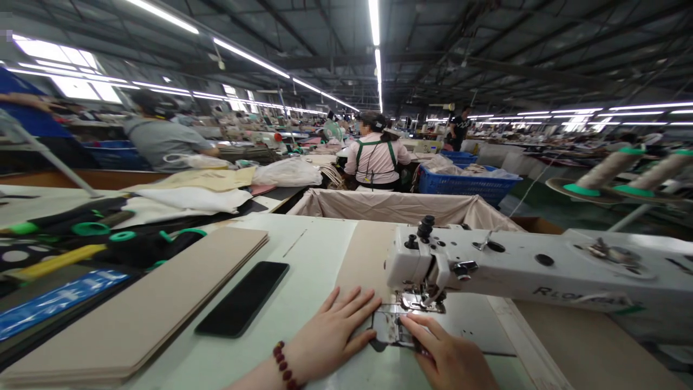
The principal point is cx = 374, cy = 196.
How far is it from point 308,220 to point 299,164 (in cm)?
54.2

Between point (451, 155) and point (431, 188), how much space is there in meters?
1.859

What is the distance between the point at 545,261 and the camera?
21.2cm

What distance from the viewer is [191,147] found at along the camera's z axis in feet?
4.497

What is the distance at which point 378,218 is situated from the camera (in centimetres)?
102.6

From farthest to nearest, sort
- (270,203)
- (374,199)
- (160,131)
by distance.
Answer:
(160,131) → (374,199) → (270,203)

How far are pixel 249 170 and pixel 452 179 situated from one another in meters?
1.319

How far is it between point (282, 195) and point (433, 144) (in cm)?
151.4

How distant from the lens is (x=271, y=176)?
34.65 inches

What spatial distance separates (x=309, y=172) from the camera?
39.15 inches

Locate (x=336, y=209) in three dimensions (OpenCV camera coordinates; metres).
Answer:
(-0.221, 0.099, 0.987)

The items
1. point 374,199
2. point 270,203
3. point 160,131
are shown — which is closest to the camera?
point 270,203

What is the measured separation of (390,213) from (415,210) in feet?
0.503

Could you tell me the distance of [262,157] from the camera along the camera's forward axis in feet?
3.584

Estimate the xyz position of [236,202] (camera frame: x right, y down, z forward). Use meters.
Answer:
(-0.529, 0.031, 0.654)

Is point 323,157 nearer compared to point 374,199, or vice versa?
point 374,199

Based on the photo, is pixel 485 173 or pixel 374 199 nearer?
pixel 374 199

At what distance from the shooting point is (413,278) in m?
0.237

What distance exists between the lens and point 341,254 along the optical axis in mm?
451

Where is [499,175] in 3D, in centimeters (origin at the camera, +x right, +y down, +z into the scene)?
(98.4, -21.5, 135.7)

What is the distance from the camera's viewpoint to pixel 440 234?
0.259 meters

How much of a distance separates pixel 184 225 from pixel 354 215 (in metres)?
0.678
